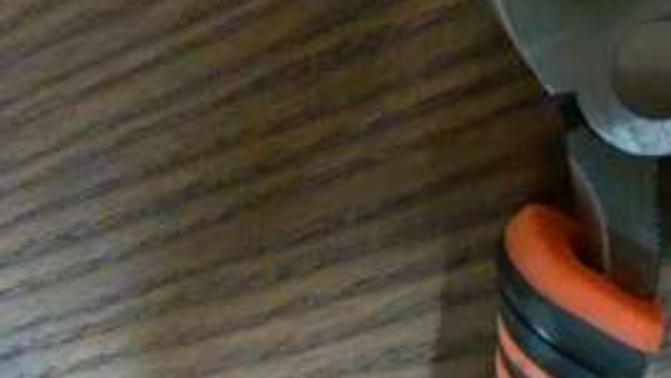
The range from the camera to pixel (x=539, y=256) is 7.7 centimeters.
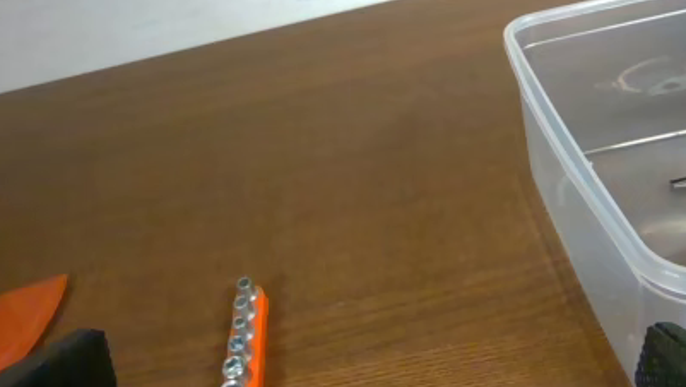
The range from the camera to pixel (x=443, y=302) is 29.3 centimeters.
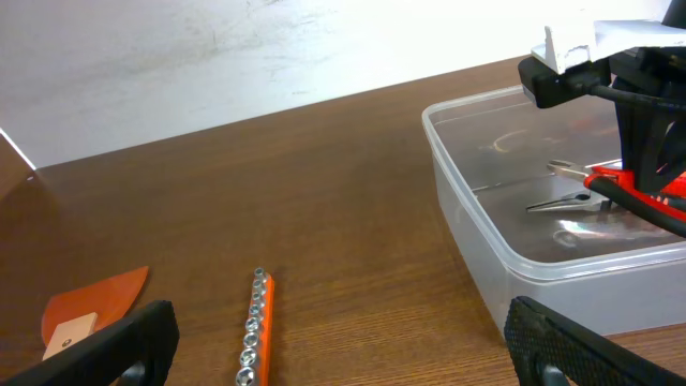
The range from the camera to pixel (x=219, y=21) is 54.2 centimeters.
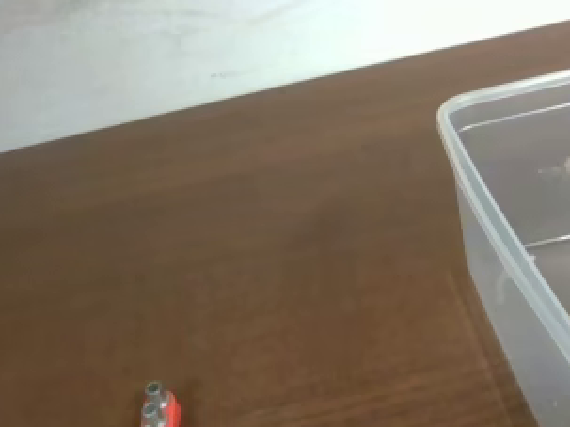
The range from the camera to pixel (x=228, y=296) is 37.8 centimeters.
